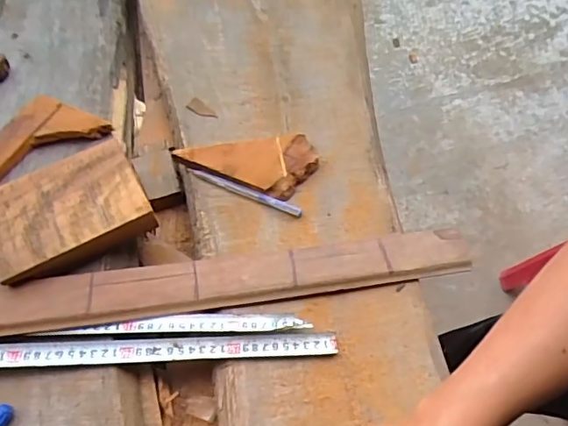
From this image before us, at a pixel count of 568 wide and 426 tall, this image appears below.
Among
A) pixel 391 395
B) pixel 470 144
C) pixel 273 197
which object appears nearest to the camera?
pixel 391 395

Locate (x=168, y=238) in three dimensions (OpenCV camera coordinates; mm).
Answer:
(-132, 30, 573)

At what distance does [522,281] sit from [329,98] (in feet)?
2.607

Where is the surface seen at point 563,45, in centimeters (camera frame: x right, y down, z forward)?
(87.3, -52.5, 156.2)

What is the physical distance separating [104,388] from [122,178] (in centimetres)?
20.3

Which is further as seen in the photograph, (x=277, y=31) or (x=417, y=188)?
(x=417, y=188)

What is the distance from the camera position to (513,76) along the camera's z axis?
1490 mm

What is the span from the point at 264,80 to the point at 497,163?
0.954m

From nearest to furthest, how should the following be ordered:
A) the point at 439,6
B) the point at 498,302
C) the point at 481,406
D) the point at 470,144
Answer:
the point at 481,406 → the point at 498,302 → the point at 470,144 → the point at 439,6

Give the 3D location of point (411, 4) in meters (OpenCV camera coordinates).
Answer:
(0.409, -0.668, 1.603)

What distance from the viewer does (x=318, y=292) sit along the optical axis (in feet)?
1.664

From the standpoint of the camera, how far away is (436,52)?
153.1 centimetres

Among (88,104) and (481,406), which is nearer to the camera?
(481,406)

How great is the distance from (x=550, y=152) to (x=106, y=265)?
1302 millimetres

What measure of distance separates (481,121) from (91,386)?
1.291 m

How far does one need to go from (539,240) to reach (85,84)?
1136 millimetres

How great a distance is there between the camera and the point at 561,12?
162.1 cm

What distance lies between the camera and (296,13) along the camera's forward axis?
0.704 m

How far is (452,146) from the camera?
139.2cm

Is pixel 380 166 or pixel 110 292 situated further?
pixel 380 166

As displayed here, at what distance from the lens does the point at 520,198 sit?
133.3 centimetres

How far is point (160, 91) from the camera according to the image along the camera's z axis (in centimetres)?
65.2

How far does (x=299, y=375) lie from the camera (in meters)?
0.470
